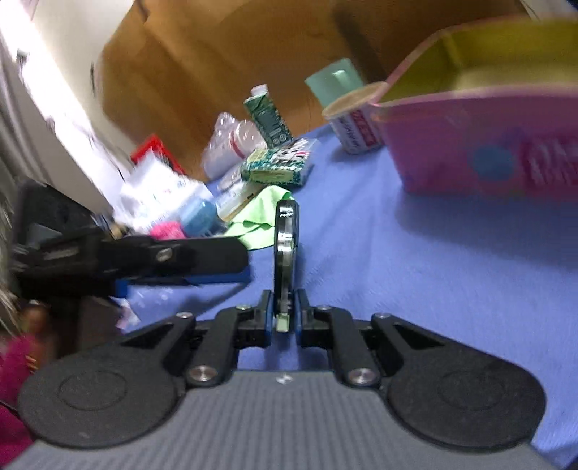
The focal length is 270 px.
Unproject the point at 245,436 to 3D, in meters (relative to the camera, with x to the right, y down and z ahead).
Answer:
(-0.006, 0.037, 0.037)

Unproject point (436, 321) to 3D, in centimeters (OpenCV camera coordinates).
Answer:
(7.2, 4.2, 10.4)

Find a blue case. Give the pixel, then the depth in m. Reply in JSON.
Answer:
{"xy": [198, 217], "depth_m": 0.316}

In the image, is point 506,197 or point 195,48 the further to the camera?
point 195,48

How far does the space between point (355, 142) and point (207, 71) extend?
0.452m

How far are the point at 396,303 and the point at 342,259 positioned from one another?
0.055 metres

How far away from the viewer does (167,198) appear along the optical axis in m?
0.442

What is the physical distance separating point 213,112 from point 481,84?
575 mm

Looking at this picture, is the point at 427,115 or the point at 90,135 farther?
the point at 90,135

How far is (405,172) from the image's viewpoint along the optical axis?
0.557ft

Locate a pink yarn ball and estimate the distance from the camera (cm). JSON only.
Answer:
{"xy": [166, 229], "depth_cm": 32.2}

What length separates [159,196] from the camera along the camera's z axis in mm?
447

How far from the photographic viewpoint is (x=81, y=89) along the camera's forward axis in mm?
641

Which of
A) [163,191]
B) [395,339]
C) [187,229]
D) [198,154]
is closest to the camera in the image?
[395,339]

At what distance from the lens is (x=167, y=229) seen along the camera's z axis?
0.322m

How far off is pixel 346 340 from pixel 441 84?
1.022ft

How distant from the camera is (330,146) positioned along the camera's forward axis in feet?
1.110

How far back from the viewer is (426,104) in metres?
0.118

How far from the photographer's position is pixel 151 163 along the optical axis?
0.448m
